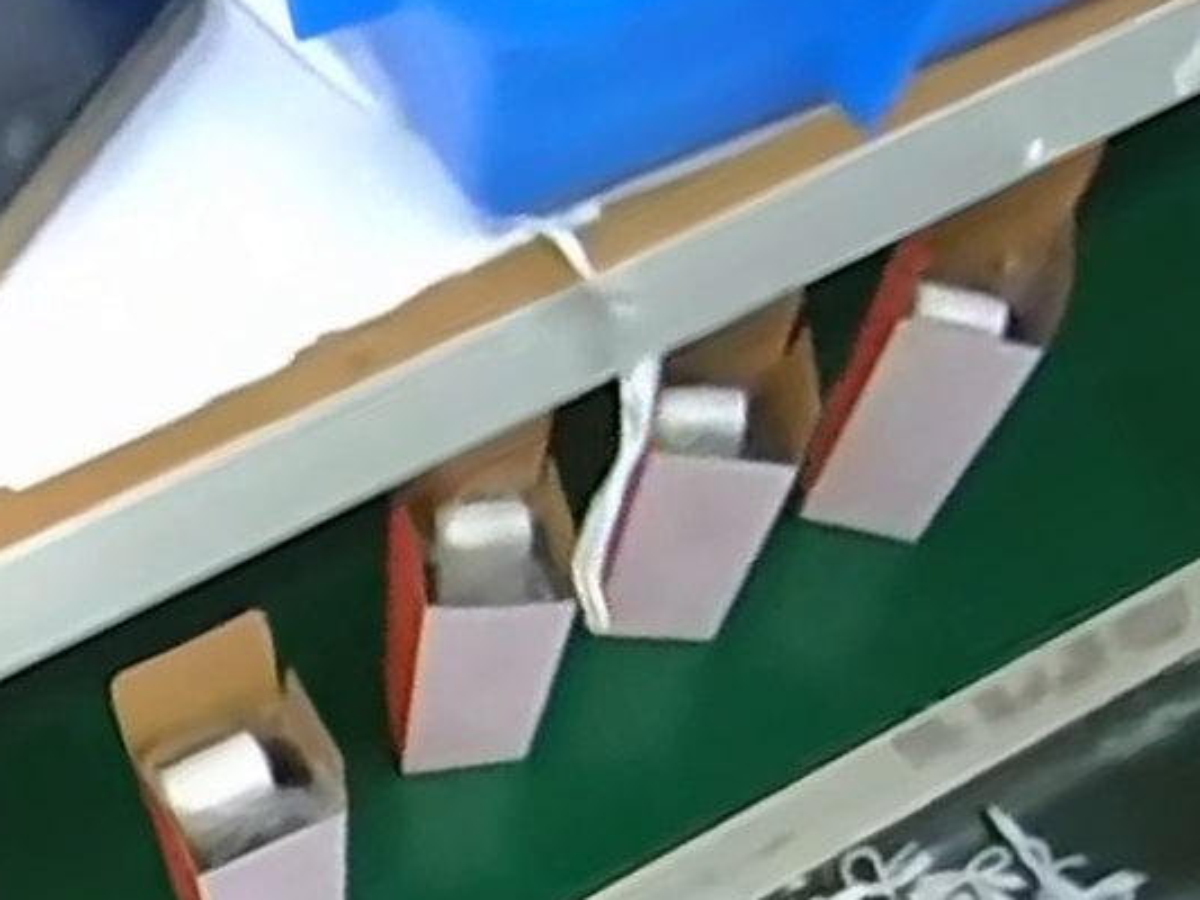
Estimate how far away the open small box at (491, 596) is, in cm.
76.7
